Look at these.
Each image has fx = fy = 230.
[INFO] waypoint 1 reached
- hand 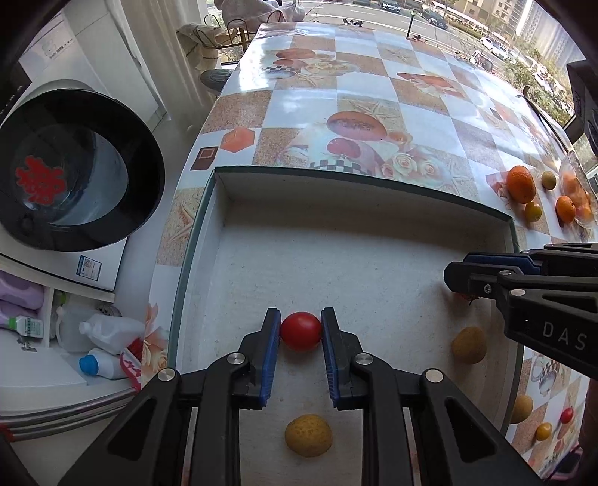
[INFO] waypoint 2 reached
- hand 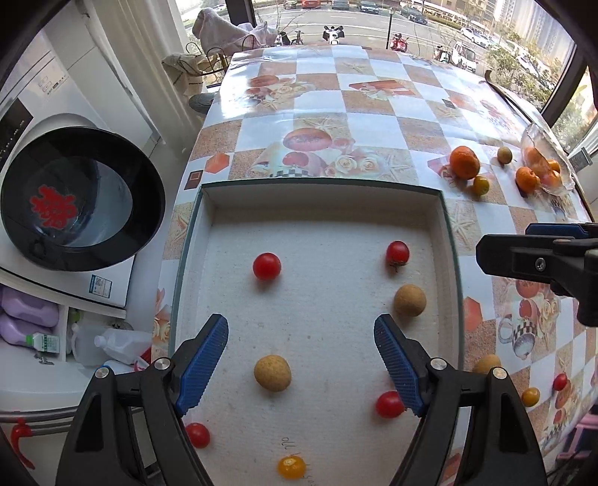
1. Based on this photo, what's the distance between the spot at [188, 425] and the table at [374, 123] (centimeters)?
36.8 cm
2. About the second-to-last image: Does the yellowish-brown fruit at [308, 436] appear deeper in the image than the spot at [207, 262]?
nope
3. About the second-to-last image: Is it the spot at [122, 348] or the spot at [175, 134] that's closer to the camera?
the spot at [122, 348]
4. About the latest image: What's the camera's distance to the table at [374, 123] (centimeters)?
24.0 cm
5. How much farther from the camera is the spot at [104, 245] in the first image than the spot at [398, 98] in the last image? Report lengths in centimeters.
25.4 cm
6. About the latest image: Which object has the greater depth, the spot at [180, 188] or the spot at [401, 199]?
the spot at [180, 188]
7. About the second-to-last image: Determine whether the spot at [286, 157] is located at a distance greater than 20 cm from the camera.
nope
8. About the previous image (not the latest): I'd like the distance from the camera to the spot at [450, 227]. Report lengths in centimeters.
14.2 cm
